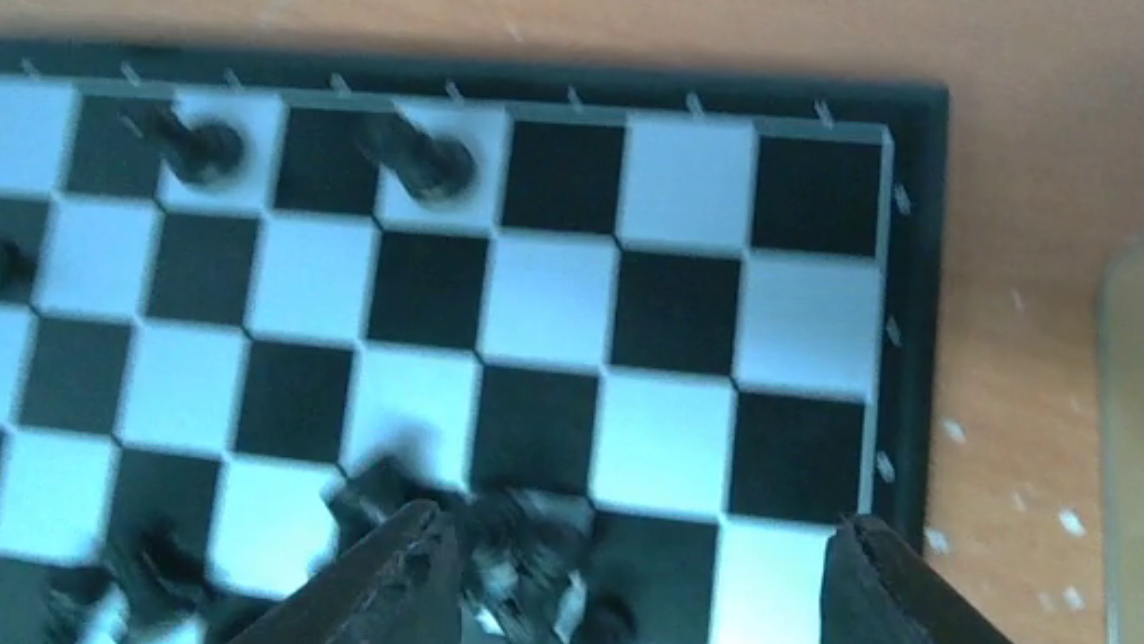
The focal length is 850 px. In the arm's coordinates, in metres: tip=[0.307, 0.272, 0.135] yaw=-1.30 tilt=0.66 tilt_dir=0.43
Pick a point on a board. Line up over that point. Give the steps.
Board: pixel (668, 315)
Going straight down, the gripper lands at: (707, 468)
Offset right in the image: about -0.009 m
Offset up in the image: about 0.036 m
Image right, in the arm's axes = (cos(yaw), sin(yaw)) = (cos(-1.30), sin(-1.30)) = (0.267, -0.964)
Image up, in the arm's axes = (-sin(yaw), cos(yaw)) = (0.964, 0.267)
Move = offset right * image right + offset up * image up = -0.009 * (0.267, -0.964) + 0.036 * (0.964, 0.267) = (0.032, 0.018) m
Target = tip + move = (0.307, 0.272) + (0.032, 0.018) = (0.339, 0.290) m
Distance to move = sqrt(0.032^2 + 0.018^2) = 0.037 m
Lined up to begin with (within 0.02 m)? 0.037 >= 0.02, so no
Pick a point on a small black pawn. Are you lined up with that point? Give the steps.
Small black pawn: pixel (200, 152)
Going straight down, the gripper lands at: (707, 468)
Offset right in the image: about -0.128 m
Offset up in the image: about 0.078 m
Image right, in the arm's axes = (cos(yaw), sin(yaw)) = (cos(-1.30), sin(-1.30)) = (0.267, -0.964)
Image up, in the arm's axes = (-sin(yaw), cos(yaw)) = (0.964, 0.267)
Move = offset right * image right + offset up * image up = -0.128 * (0.267, -0.964) + 0.078 * (0.964, 0.267) = (0.041, 0.144) m
Target = tip + move = (0.307, 0.272) + (0.041, 0.144) = (0.348, 0.416) m
Distance to move = sqrt(0.041^2 + 0.144^2) = 0.150 m
Lined up (within 0.02 m)? 0.150 >= 0.02, so no
